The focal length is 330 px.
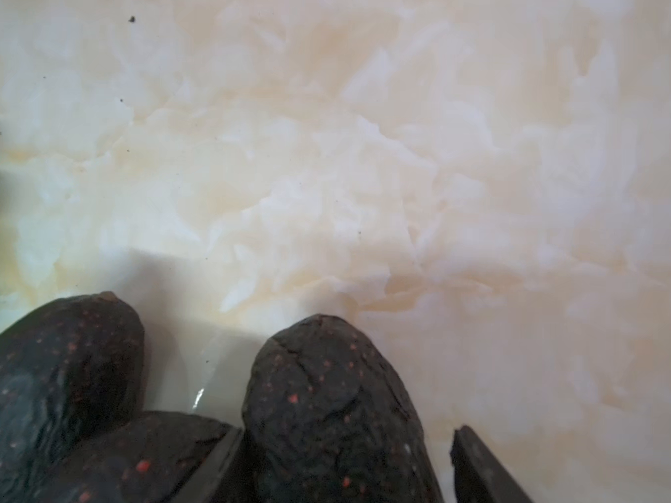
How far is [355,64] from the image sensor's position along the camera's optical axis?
0.133 meters

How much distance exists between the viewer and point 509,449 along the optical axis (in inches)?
4.57

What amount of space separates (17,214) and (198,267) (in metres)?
0.094

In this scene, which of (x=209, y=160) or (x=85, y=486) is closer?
(x=85, y=486)

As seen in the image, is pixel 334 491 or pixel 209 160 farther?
pixel 209 160

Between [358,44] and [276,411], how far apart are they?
12.7cm

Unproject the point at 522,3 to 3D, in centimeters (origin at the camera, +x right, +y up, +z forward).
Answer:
(7.0, 8.6, 12.2)

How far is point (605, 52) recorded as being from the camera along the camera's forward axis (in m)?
0.116

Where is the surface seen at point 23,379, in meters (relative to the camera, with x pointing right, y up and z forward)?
(-0.091, -0.035, 0.100)

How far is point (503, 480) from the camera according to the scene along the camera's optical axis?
7.0cm

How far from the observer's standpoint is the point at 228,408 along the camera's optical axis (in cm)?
13.7

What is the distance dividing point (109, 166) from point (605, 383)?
0.698 ft

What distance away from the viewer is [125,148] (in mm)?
151

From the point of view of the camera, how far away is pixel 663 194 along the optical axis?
11.1cm

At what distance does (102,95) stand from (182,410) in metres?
0.135

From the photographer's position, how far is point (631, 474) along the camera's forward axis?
0.108 metres

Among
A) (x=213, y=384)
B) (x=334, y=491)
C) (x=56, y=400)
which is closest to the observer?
(x=334, y=491)

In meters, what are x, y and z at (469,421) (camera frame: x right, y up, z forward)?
(0.049, -0.058, 0.119)

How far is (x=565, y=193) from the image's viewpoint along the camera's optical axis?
11.7 cm

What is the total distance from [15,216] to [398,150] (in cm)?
17.6

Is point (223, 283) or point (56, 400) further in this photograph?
point (223, 283)

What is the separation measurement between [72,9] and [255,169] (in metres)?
0.115

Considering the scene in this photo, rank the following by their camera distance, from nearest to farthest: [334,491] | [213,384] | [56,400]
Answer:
[334,491]
[56,400]
[213,384]
